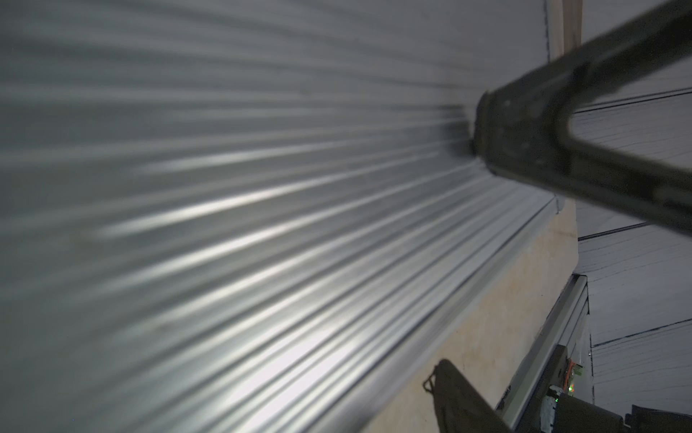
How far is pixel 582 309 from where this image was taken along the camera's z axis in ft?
1.34

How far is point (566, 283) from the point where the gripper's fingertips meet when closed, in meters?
0.44

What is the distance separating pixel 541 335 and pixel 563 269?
11.8 cm

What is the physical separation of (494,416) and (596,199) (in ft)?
0.18

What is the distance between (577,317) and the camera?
1.268ft

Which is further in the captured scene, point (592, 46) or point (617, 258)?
point (617, 258)

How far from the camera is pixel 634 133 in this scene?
1.376ft

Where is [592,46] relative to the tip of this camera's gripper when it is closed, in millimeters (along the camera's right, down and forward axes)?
(42, -79, -53)

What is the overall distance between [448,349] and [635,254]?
478 mm

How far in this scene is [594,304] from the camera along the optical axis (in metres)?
0.44

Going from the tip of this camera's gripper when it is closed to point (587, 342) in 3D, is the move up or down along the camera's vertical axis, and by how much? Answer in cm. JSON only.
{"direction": "down", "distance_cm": 15.3}

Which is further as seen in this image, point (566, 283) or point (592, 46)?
point (566, 283)

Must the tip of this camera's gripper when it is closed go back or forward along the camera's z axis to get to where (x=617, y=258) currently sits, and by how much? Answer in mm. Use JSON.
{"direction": "forward", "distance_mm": 322}

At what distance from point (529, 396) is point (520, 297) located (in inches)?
3.94

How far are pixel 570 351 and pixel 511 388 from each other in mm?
193

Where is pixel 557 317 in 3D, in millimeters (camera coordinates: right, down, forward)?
(286, 123, 333)

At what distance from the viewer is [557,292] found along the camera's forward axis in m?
0.34

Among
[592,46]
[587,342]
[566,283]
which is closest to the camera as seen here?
[592,46]

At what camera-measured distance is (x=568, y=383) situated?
0.32 m

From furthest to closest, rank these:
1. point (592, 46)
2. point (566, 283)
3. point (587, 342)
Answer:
point (587, 342) > point (566, 283) > point (592, 46)

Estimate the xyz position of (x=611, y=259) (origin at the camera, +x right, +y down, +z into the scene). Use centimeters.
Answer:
(45.6, 6.1, 42.2)

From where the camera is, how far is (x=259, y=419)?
0.209ft

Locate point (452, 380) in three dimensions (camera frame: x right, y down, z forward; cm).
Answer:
(3.3, 4.8, 7.8)

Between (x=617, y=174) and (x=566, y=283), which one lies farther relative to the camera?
(x=566, y=283)

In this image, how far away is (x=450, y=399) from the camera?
0.07 metres

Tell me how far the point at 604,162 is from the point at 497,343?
22.8cm

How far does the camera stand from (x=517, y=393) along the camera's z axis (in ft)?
0.81
